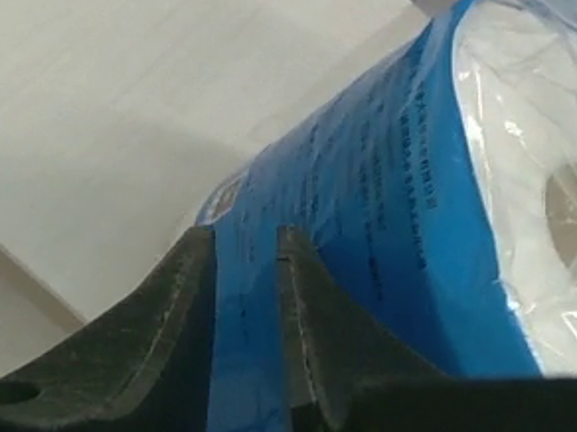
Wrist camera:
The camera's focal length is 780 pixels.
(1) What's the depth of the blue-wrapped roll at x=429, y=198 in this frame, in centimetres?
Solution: The camera is 13.3 centimetres from the blue-wrapped roll at x=429, y=198.
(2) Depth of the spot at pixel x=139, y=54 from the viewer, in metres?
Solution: 0.241 metres or so.
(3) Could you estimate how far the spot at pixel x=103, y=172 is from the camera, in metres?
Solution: 0.220 metres from the camera.
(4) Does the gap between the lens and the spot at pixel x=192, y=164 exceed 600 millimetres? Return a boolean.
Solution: False
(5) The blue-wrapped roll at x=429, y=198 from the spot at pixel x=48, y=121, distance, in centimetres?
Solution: 12.7 centimetres
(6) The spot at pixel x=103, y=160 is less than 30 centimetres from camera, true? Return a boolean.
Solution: True
